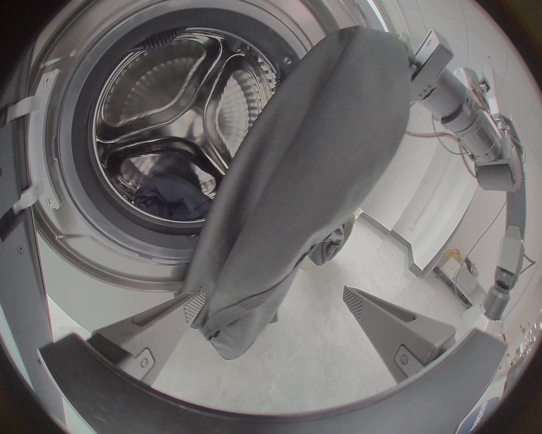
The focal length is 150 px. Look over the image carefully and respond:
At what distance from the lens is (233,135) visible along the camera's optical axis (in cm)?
39.5

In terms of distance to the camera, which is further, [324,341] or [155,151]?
[324,341]

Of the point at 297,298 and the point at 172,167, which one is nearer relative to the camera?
the point at 172,167

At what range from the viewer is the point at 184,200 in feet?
0.848

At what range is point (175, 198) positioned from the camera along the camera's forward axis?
251 mm

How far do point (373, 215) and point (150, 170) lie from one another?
7.954 feet

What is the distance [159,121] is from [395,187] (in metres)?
2.379

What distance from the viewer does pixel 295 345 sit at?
0.386 metres

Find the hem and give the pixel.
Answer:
(226,333)

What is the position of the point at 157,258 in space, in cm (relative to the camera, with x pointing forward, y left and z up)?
(16.2, 15.1, -5.6)

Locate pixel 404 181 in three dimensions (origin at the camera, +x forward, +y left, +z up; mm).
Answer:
(1520, -1771, 465)

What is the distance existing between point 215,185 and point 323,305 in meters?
0.670

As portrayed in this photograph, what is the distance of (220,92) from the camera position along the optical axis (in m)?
0.302

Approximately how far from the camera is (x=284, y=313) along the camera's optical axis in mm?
487

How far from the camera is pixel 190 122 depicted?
30.9 centimetres

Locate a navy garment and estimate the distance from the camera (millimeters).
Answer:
(172,197), 248 millimeters

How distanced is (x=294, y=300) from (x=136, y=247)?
58.8cm

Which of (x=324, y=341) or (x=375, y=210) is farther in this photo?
(x=375, y=210)

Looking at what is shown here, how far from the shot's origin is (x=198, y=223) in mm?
257
